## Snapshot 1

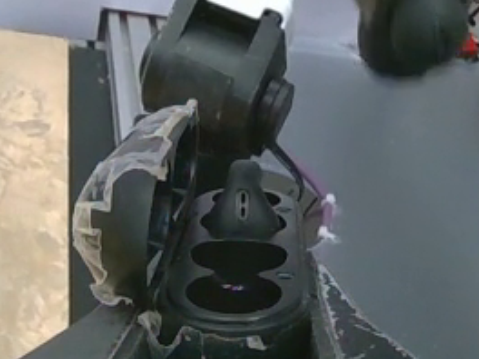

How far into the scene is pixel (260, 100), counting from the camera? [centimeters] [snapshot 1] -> Around 40.3 centimeters
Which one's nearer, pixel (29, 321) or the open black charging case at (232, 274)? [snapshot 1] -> The open black charging case at (232, 274)
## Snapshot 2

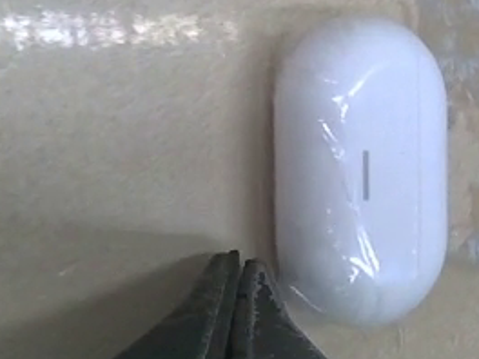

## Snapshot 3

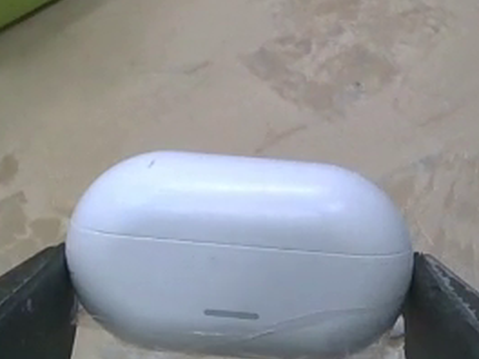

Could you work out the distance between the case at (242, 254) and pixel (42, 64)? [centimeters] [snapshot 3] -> Around 35.0 centimeters
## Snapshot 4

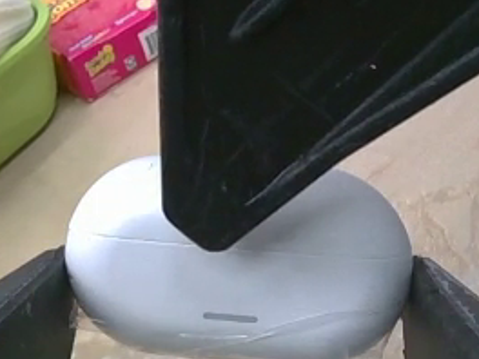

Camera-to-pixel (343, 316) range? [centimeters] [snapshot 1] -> Around 10.9 centimeters
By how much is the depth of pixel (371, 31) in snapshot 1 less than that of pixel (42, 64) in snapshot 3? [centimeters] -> 33.0 centimeters
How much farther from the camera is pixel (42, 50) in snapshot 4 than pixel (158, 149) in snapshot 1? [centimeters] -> 39.3 centimeters
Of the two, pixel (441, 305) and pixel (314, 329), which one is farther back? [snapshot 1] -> Pixel (441, 305)
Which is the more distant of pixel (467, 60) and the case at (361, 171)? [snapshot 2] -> Pixel (467, 60)
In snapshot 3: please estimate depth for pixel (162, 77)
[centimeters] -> Around 43.3 centimeters
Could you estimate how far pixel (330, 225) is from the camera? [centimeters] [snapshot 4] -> Around 12.7 centimeters
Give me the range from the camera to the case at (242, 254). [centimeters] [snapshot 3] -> Around 12.7 centimeters
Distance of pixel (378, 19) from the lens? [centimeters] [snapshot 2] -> Around 14.8 centimeters
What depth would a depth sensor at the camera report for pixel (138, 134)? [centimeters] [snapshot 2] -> Around 14.3 centimeters
